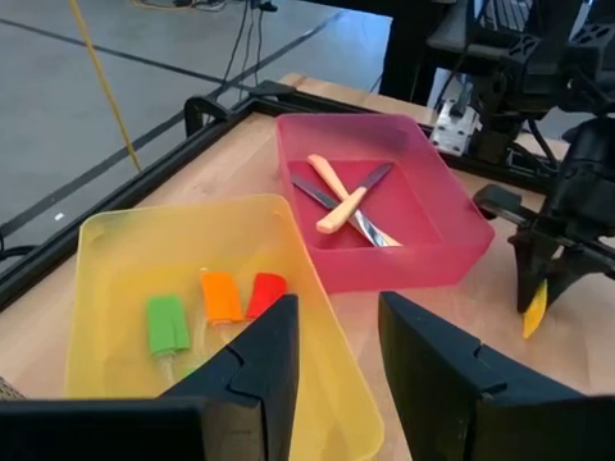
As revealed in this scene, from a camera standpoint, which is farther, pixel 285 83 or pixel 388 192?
pixel 285 83

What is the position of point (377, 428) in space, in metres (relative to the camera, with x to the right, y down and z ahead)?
(0.044, 0.126, 0.263)

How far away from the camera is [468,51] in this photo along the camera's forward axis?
918 millimetres

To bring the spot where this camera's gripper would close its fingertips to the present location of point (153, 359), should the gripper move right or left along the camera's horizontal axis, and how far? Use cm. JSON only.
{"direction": "left", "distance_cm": 13.6}

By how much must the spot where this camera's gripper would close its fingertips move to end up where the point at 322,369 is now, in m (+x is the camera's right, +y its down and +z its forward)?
(0.005, 0.097, 0.238)

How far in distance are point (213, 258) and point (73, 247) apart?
150mm

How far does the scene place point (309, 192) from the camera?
54.0 cm

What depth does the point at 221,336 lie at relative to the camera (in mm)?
362

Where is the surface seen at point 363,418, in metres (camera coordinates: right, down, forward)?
(0.039, 0.131, 0.288)

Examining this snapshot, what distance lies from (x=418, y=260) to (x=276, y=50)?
346.8 cm

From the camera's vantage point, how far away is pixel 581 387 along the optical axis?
1.220ft

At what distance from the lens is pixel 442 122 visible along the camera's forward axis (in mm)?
718

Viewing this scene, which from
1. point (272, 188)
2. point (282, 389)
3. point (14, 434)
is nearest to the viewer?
point (14, 434)

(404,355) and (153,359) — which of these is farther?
(153,359)

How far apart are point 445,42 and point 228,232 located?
80.1 centimetres

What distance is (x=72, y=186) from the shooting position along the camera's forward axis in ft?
6.351

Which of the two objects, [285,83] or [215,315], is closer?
[215,315]

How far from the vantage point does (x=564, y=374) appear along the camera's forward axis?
1.249 ft

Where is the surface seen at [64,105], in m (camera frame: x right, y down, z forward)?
(-1.503, -0.772, 2.513)

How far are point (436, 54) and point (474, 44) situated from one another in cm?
10.0

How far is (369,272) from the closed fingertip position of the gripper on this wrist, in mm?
294

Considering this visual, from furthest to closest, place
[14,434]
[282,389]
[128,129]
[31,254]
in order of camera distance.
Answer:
[128,129] → [31,254] → [282,389] → [14,434]

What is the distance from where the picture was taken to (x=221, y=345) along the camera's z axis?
35.5 centimetres

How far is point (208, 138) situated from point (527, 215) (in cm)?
42.1

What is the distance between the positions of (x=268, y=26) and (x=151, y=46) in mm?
1133

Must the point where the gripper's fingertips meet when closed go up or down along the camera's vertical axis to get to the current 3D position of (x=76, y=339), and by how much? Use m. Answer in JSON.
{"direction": "down", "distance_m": 0.059}

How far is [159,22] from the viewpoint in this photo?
3893mm
